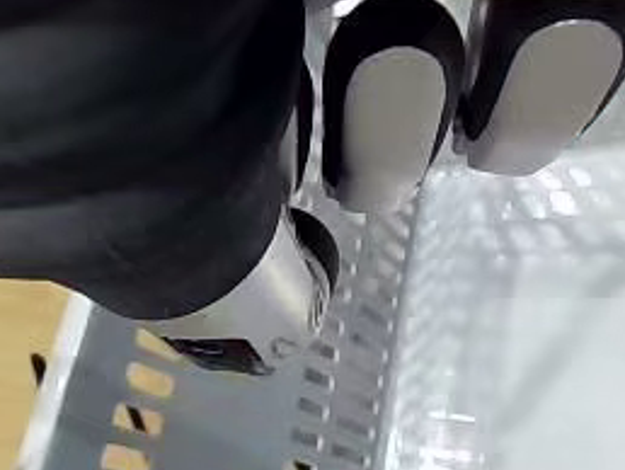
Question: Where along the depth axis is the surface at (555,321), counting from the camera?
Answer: Maybe 325 millimeters.

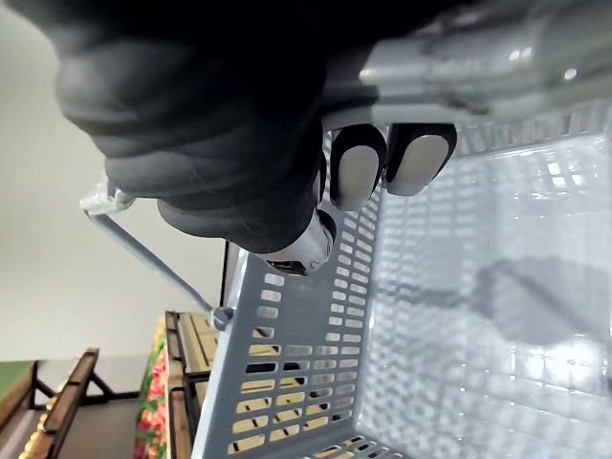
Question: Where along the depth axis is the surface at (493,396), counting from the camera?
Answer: Maybe 232 millimeters.

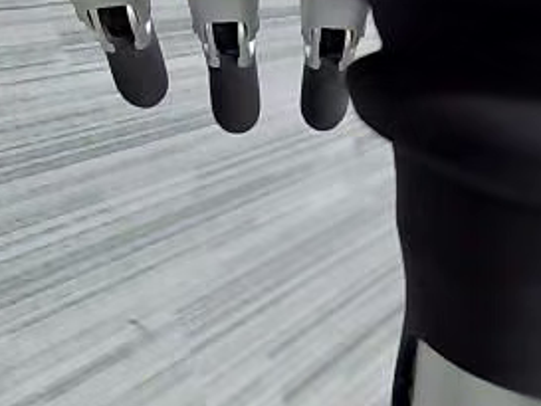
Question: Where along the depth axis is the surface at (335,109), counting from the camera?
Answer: Maybe 183 millimeters.

